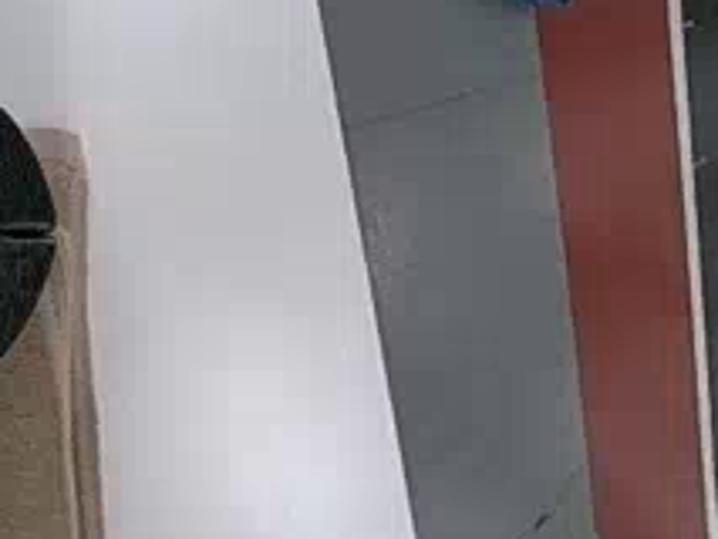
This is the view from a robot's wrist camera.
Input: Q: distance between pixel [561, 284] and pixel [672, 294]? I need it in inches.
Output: 30.8 in
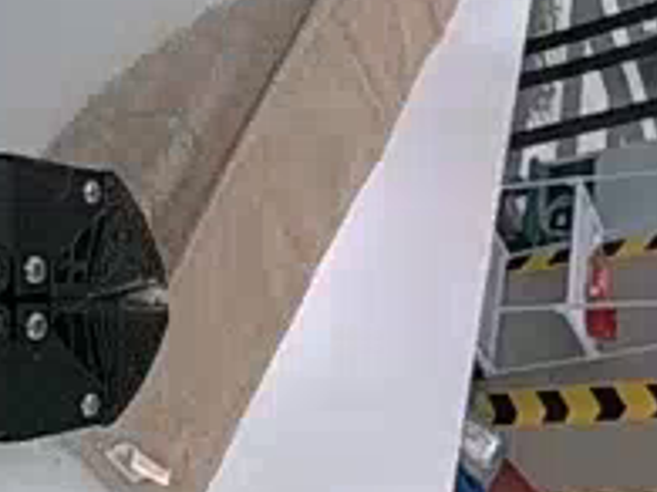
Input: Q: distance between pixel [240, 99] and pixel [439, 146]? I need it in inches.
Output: 12.6 in
